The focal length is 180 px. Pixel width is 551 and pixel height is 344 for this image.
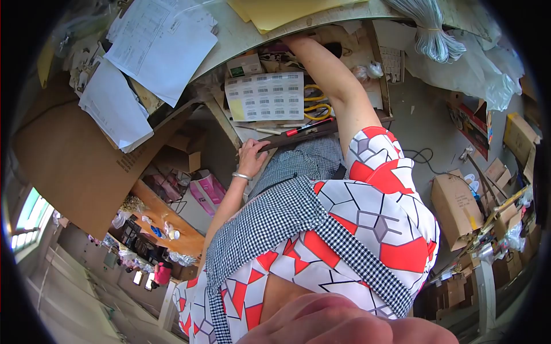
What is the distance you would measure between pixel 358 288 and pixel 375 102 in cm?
50.9

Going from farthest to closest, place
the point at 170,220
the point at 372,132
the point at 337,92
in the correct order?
the point at 170,220
the point at 337,92
the point at 372,132

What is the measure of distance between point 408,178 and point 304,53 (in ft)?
0.912

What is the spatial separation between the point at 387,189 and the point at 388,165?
0.033 metres

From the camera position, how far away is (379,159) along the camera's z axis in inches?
7.27

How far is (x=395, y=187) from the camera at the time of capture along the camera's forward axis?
15.9 centimetres

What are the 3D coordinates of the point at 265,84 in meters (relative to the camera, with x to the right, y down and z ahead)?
(-0.030, -0.259, 0.407)

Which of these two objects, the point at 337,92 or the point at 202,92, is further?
the point at 202,92

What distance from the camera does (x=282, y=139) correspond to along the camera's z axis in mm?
521

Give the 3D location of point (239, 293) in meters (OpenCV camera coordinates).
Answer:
(-0.047, 0.135, 0.188)

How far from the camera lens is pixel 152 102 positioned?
0.350 metres

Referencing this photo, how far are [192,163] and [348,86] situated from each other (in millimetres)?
1147

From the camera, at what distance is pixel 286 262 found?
182 mm

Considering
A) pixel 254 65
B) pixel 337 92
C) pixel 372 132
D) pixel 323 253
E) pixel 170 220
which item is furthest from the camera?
pixel 170 220

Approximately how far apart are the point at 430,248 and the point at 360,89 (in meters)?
0.252

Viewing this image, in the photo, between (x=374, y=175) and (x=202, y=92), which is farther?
(x=202, y=92)

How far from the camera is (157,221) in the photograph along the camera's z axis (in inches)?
49.66

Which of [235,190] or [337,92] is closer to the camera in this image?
[337,92]

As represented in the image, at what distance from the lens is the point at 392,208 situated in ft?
0.458

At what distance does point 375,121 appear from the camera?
0.214m

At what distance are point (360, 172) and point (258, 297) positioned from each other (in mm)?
191

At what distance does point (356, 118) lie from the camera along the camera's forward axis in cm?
22.1

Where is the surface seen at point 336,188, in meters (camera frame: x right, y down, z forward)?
(0.072, 0.004, 0.208)
